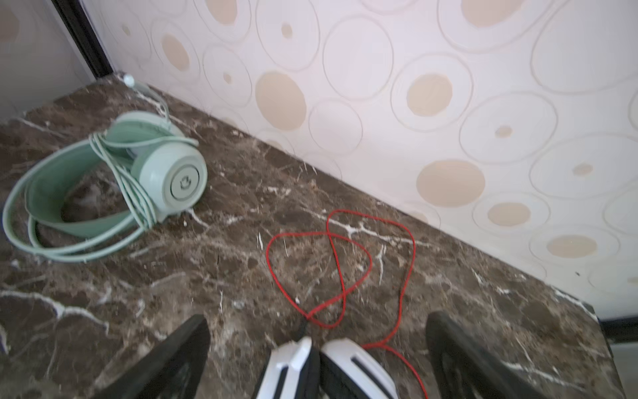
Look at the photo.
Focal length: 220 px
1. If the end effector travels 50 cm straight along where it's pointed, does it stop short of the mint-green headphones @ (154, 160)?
no
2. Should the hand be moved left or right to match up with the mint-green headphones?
left
